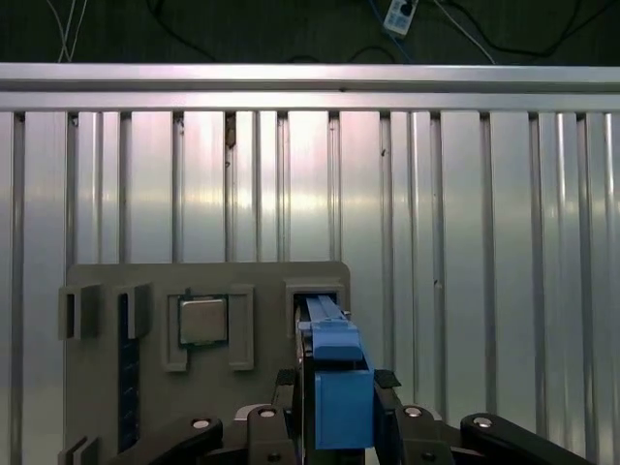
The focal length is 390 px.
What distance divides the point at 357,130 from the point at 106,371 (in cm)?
26.0

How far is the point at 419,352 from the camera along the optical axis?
0.961 feet

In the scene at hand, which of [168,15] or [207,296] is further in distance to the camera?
[168,15]

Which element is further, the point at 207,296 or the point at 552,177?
the point at 552,177

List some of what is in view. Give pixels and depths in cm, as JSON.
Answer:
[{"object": "processor chip", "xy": [202, 319], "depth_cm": 27.1}, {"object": "blue memory stick", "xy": [127, 379], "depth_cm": 26.1}]

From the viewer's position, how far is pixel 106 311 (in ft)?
0.909

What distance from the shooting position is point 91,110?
0.292m

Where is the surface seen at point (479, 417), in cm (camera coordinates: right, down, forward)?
(4.9, 5.1, 10.9)

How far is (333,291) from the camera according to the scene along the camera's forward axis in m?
0.254

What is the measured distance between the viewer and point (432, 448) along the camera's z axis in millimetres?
91

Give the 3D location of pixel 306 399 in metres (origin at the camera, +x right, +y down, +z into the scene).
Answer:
(-0.001, 0.058, 0.136)

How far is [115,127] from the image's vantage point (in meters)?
0.290

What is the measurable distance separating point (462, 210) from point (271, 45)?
1018mm

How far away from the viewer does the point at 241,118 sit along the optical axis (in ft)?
0.961

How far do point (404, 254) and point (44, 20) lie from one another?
1374mm

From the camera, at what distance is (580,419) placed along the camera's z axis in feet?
0.967

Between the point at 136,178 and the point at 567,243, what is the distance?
0.338 m
